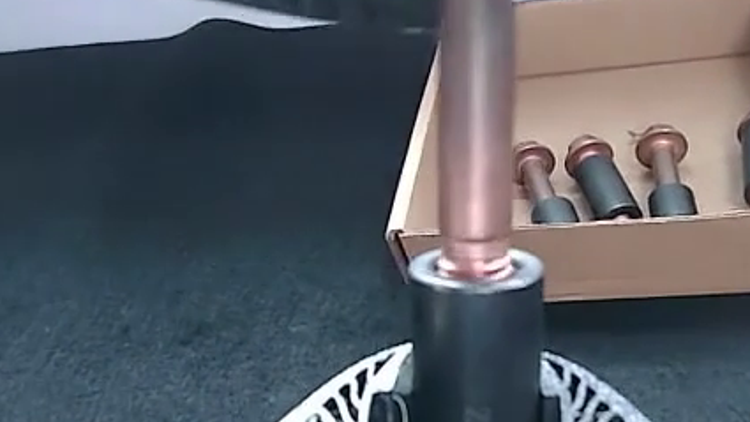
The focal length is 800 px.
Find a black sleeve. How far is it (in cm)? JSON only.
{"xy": [475, 389], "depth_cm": 11.4}
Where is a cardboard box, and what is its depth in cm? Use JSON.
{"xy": [639, 256], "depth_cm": 27.4}
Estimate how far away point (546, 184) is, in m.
0.327
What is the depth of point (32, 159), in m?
0.437
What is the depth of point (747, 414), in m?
0.251
